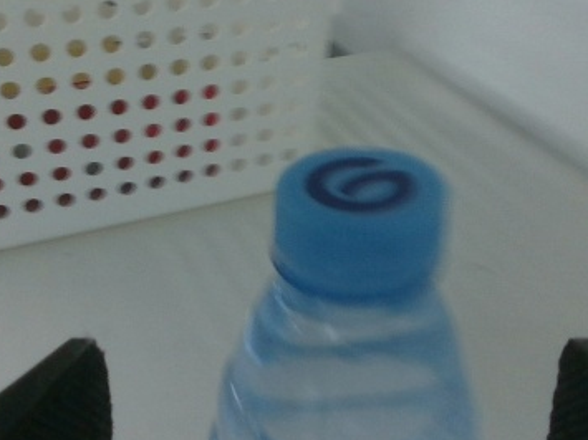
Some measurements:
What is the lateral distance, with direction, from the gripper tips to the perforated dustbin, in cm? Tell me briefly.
I'd say 11.7cm left.
